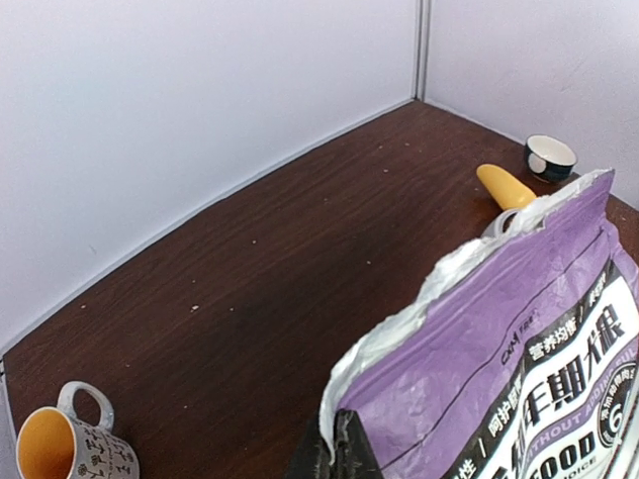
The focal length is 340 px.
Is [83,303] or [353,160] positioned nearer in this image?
[83,303]

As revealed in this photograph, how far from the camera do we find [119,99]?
41.8cm

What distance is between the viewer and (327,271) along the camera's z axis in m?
0.474

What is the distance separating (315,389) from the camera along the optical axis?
0.358 meters

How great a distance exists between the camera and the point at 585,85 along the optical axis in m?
0.521

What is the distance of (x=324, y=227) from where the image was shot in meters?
0.534

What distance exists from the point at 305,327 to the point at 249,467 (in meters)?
0.183

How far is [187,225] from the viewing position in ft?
1.869

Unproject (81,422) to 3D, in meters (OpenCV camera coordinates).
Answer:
(-0.236, 0.177, 0.245)

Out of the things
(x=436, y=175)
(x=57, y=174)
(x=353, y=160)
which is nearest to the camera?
(x=57, y=174)

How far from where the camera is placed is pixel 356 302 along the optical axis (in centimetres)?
43.4

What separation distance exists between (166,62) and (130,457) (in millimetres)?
531

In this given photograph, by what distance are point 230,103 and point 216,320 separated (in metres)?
0.364

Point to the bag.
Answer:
(503, 341)

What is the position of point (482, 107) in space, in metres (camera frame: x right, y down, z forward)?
(0.416, -0.342, 0.763)

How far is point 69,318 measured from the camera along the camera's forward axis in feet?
1.465

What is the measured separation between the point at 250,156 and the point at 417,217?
1.098ft

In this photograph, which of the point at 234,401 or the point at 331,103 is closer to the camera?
the point at 234,401
